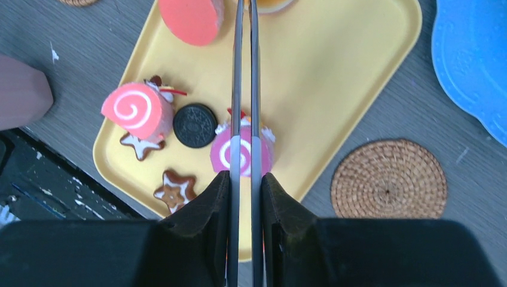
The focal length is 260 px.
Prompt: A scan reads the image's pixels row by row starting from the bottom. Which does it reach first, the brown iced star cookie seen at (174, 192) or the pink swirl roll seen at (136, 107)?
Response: the brown iced star cookie

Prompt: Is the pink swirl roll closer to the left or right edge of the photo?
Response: left

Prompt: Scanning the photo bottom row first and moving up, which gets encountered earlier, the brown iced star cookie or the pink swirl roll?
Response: the brown iced star cookie

